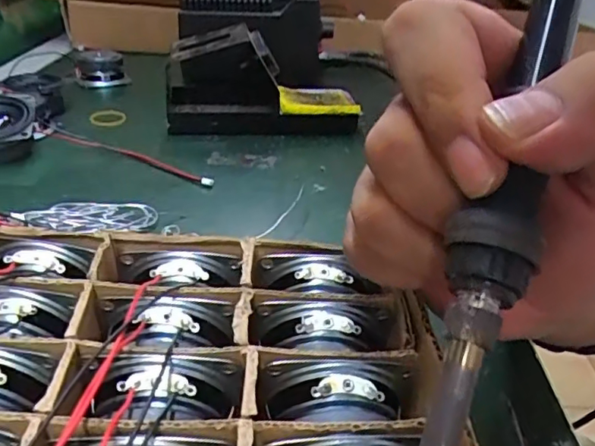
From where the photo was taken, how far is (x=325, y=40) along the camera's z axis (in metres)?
0.60

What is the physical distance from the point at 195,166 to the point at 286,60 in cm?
26.9

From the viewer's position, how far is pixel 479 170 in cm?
13.1

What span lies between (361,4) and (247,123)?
0.25m

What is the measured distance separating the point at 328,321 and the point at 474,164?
0.08m

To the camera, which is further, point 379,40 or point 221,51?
point 379,40

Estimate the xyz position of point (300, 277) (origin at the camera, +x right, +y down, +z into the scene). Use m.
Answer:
(0.001, 0.021, 0.215)

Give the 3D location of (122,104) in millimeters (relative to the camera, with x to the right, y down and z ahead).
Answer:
(-163, -111, 520)

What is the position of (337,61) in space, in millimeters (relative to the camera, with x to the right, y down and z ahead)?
(42, -171, 589)

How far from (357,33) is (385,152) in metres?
0.53

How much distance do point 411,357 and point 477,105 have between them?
83mm

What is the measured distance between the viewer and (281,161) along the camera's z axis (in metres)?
0.43

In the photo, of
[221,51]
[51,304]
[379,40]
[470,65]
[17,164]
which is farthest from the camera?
[379,40]

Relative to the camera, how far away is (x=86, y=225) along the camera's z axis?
1.038ft

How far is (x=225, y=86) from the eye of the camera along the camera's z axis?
50.9 centimetres

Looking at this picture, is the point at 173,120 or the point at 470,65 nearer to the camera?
the point at 470,65

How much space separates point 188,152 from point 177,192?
5.9 cm

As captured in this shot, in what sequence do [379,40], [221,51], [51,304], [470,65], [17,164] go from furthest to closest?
1. [379,40]
2. [221,51]
3. [17,164]
4. [51,304]
5. [470,65]

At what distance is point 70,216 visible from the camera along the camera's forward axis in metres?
0.31

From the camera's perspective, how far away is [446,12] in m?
0.14

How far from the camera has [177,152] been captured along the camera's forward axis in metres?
0.43

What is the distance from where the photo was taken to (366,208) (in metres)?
0.16

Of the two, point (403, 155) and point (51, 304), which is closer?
point (403, 155)
